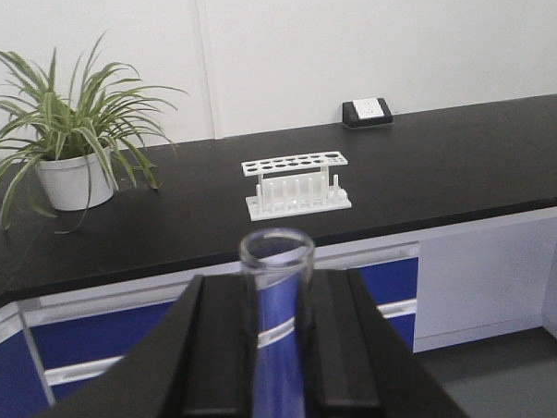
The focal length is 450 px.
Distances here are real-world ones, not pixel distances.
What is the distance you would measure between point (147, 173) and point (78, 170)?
19.1 cm

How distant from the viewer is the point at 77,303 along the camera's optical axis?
840 millimetres

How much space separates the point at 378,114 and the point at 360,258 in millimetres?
703

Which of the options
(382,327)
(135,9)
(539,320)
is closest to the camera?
(382,327)

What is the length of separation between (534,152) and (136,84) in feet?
3.658

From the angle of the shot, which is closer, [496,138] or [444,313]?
[496,138]

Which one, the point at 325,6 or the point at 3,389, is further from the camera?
the point at 325,6

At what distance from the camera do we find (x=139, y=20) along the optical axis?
128.5 centimetres

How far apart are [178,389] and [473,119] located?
5.137 ft

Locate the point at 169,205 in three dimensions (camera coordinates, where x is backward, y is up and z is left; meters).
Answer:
(-1.027, 0.007, 0.246)

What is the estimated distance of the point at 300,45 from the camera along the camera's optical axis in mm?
1415

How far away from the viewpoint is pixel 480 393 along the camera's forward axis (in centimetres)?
143.3

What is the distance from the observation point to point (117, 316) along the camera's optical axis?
87.1 cm

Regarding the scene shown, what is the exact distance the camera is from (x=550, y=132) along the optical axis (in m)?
1.307

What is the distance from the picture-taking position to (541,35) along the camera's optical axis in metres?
1.582

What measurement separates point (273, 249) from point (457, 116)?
154.4 cm

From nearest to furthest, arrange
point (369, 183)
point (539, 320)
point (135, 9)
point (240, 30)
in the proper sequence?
point (369, 183), point (135, 9), point (240, 30), point (539, 320)

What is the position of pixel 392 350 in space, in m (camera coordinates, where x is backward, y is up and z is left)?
(-0.085, -0.026, -0.021)

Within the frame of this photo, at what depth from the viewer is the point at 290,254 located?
106 mm

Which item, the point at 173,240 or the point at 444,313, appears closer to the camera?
the point at 173,240

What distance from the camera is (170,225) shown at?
94.2 centimetres

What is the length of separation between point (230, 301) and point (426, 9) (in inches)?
62.19

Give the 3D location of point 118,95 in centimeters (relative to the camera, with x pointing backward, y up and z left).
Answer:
(-101.0, 25.3, 35.7)
